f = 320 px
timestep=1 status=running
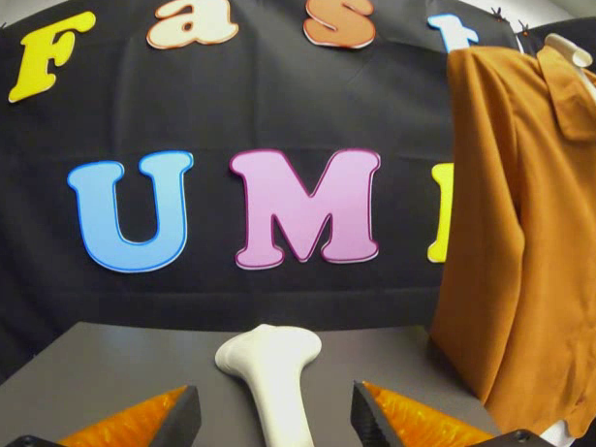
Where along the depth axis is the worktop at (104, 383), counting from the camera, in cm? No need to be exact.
26 centimeters
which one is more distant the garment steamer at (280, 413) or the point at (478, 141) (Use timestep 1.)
The point at (478, 141)
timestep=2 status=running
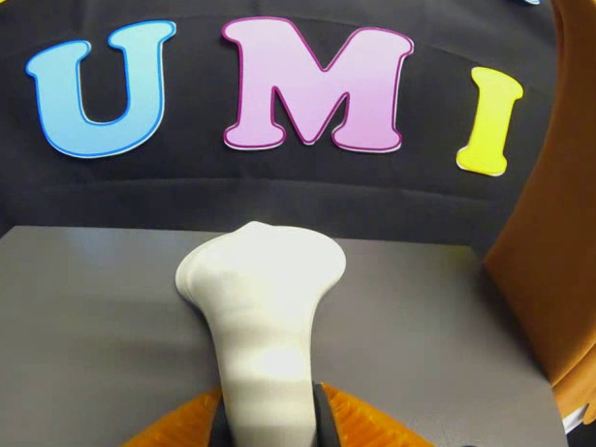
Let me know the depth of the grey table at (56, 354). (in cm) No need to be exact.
15 centimeters
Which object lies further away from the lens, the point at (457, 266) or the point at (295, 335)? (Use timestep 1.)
The point at (295, 335)
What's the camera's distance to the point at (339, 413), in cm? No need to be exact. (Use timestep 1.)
24 centimeters
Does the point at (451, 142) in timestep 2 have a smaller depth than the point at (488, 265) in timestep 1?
Nope
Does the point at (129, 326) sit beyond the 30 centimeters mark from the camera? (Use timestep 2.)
Nope
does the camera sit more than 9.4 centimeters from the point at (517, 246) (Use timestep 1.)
Yep
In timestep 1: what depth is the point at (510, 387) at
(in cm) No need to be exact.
22 centimeters
